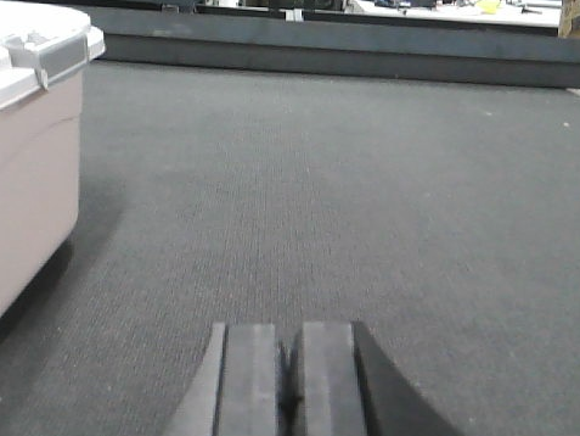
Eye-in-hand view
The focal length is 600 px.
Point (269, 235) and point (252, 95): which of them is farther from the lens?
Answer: Point (252, 95)
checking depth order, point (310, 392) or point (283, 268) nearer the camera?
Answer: Point (310, 392)
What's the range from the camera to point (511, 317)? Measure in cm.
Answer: Approximately 38.7 centimeters
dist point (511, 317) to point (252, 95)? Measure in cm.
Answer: Approximately 56.7 centimeters
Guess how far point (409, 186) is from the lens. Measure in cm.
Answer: Approximately 58.0 centimeters
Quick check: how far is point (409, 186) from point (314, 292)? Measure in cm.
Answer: Approximately 22.3 centimeters
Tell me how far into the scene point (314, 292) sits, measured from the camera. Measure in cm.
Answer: Approximately 39.5 centimeters
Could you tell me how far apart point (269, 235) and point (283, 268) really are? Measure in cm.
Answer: Approximately 5.1 centimeters
